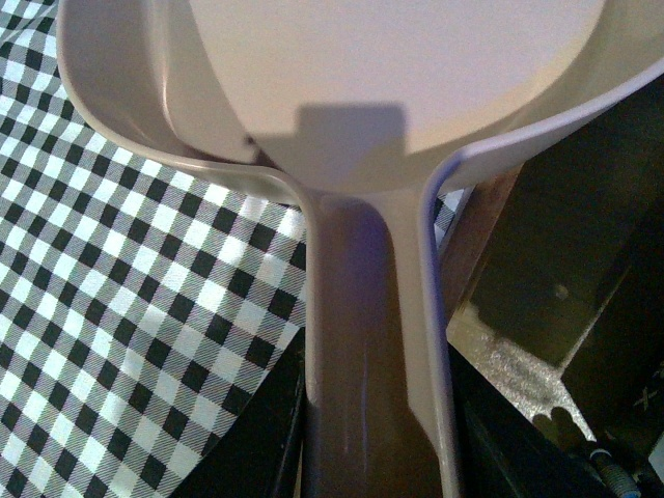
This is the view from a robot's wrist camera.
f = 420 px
the spot at (x=429, y=288) distance from the dustpan at (x=383, y=93) (centimetres) = 11.1
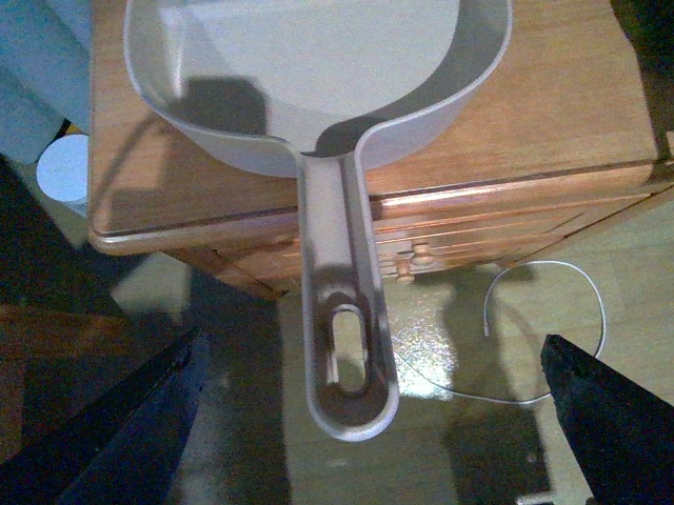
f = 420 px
the spot at (x=502, y=41) distance from the drawers at (x=420, y=254) (centimetres) = 24.6
